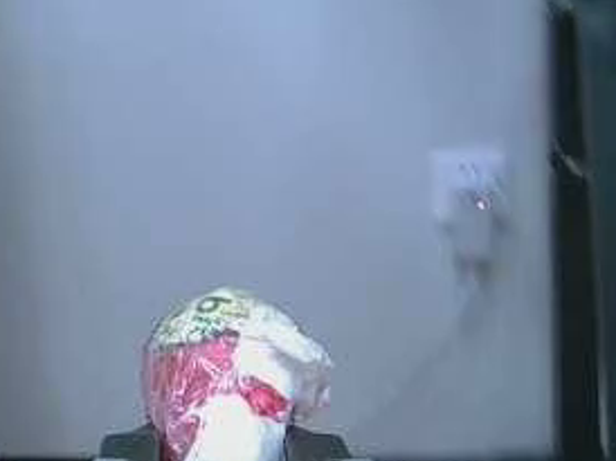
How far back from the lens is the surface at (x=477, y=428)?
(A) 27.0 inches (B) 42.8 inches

(B)

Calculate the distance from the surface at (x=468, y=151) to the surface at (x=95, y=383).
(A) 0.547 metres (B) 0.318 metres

(A)

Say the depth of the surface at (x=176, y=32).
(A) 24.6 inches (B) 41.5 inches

(B)

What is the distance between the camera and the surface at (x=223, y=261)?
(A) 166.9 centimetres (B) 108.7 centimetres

(B)

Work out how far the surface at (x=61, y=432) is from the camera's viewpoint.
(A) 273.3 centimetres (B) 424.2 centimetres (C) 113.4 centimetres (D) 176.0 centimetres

(C)

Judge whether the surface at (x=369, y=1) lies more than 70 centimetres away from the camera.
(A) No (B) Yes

(B)

